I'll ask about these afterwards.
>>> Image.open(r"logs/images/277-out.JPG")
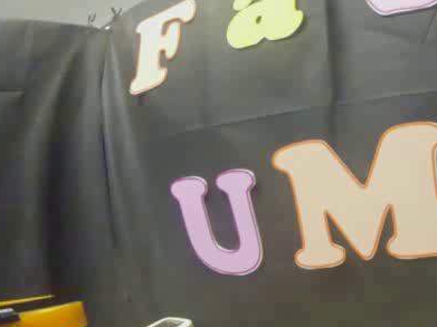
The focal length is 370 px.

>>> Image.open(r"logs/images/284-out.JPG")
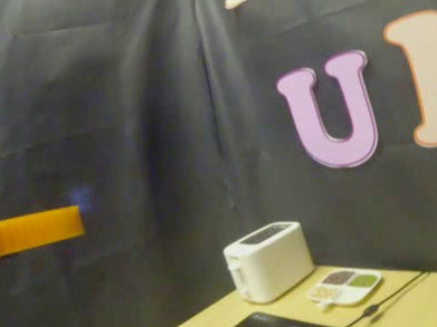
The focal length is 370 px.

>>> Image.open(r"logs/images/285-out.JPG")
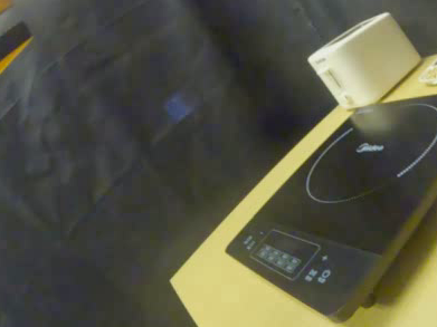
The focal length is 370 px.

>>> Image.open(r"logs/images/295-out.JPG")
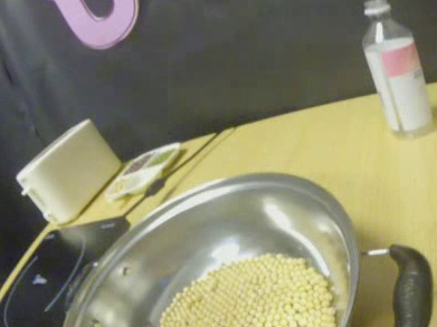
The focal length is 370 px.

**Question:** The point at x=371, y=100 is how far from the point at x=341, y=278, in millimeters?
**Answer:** 393

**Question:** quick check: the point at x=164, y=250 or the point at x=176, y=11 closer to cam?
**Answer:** point at x=164, y=250

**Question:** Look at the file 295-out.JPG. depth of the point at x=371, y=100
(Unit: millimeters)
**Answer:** 530

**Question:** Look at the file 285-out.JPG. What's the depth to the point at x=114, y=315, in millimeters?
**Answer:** 845

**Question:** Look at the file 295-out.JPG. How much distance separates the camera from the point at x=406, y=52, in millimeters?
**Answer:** 339

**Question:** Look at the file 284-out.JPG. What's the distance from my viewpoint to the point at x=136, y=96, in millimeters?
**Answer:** 1080

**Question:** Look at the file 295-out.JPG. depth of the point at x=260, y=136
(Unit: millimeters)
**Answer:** 616

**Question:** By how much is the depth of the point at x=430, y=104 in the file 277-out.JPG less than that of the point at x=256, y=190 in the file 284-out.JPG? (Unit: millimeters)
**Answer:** 514

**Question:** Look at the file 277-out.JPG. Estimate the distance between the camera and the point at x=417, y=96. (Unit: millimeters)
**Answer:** 634

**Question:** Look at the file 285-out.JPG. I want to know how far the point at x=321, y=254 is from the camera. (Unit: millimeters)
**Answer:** 320

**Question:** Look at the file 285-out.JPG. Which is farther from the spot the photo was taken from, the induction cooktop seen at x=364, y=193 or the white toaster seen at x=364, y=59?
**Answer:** white toaster

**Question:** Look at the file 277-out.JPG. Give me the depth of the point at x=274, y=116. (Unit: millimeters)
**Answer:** 837

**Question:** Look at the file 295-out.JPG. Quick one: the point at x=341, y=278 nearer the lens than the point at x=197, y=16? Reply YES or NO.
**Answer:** YES

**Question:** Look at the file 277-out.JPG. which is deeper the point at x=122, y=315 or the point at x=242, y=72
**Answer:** point at x=122, y=315

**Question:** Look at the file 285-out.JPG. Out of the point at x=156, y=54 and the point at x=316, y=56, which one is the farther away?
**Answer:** point at x=156, y=54

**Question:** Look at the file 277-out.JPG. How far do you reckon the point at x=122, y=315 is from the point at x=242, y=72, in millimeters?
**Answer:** 954

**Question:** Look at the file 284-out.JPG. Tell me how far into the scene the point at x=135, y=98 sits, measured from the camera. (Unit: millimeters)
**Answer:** 1075

